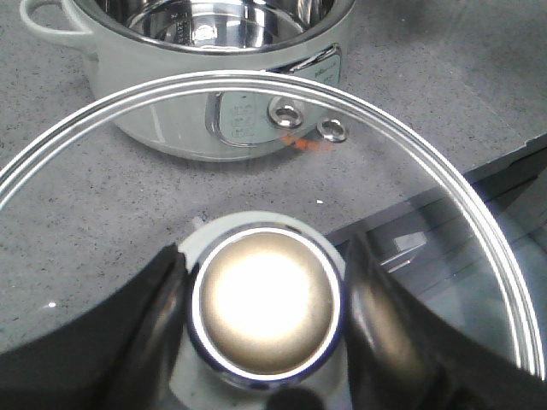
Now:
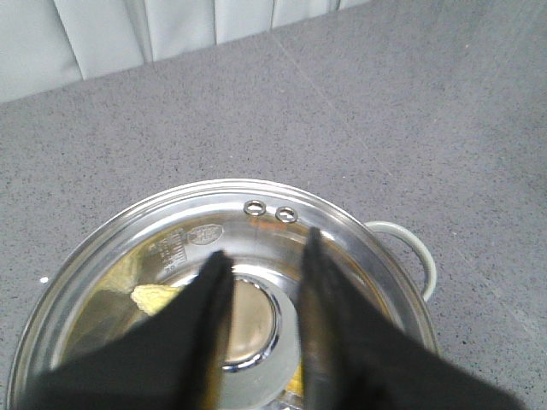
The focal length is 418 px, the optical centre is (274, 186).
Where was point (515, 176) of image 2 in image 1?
out of view
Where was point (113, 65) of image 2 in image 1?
out of view
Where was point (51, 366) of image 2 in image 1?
out of view
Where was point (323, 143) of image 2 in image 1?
out of view
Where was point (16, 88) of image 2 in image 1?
out of view
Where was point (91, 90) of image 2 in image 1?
out of view
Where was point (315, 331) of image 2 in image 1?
on the gripper
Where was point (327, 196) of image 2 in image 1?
out of view
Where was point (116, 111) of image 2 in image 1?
out of view
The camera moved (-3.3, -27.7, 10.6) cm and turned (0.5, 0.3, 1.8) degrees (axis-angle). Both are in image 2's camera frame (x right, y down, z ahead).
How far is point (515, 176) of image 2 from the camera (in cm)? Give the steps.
In image 1: out of view, so can't triangulate
Depth by eye ≈ 51.1 cm
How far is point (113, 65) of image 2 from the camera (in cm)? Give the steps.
In image 1: out of view, so can't triangulate
Depth by eye ≈ 56.8 cm
